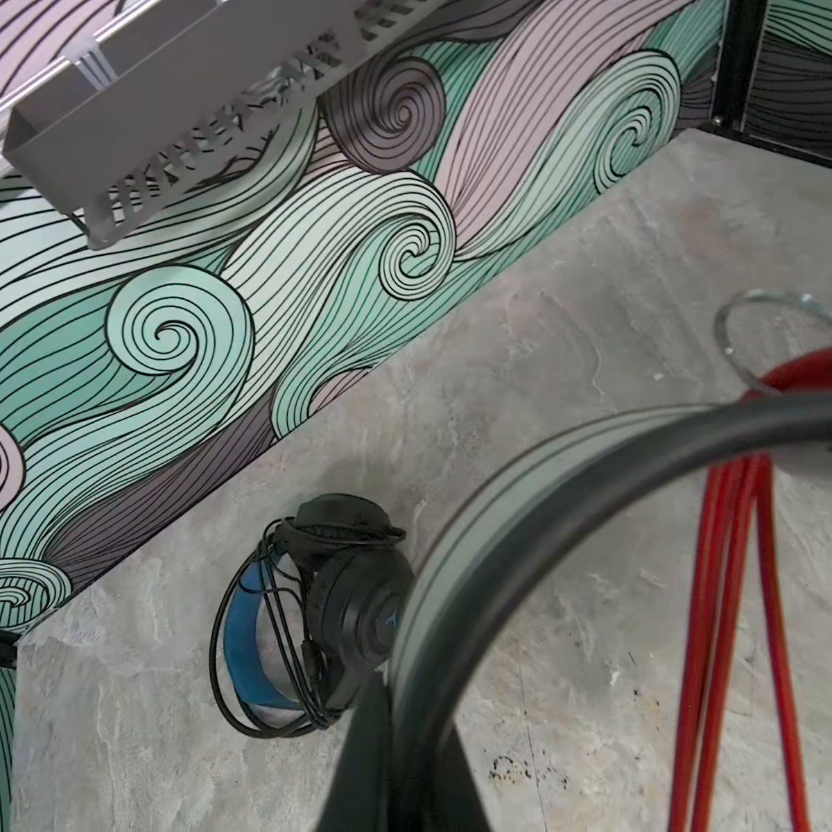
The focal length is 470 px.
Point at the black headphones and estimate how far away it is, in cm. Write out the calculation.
Position in the image: (338, 539)
Endpoints: (236, 729), (381, 509)
Size in the image = √((381 - 236)² + (729 - 509)²) = 263 px
True size ≈ 24.7 cm
Depth = focal length × true size / size in the image = 470 × 24.7 / 263 = 44.1 cm
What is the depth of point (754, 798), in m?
0.304
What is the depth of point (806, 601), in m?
0.344
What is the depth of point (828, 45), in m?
0.528
